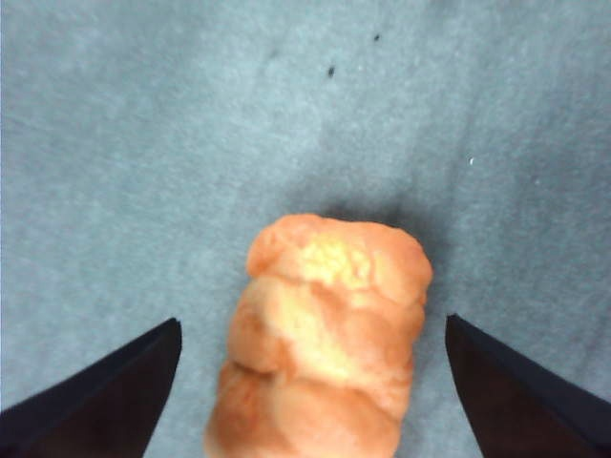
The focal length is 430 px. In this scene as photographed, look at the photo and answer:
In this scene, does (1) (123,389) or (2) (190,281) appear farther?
(2) (190,281)

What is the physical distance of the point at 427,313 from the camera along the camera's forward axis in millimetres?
155

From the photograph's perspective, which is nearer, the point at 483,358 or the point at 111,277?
the point at 483,358

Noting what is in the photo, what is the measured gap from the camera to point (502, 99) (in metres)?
0.165

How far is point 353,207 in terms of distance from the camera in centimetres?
16.3

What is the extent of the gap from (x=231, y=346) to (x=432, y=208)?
8.7cm

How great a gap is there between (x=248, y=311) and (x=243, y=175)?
0.064 m

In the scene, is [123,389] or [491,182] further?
[491,182]

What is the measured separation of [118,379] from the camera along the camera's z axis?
9.0 cm

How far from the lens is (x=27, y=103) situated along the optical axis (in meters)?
0.184

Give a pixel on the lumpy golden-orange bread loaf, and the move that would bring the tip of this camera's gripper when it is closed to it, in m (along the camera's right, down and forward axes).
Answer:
[326, 338], offset (0.002, -0.001, -0.010)

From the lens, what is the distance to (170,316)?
0.163m

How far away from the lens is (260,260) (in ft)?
0.445

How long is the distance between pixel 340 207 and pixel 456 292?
0.171 ft

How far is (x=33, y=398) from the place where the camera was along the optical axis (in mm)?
81

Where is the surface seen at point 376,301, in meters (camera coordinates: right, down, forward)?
(0.018, 0.020, 0.119)

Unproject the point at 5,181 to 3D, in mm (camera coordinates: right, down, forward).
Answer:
(-127, -19, 179)

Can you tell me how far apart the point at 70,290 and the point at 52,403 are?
3.99 inches
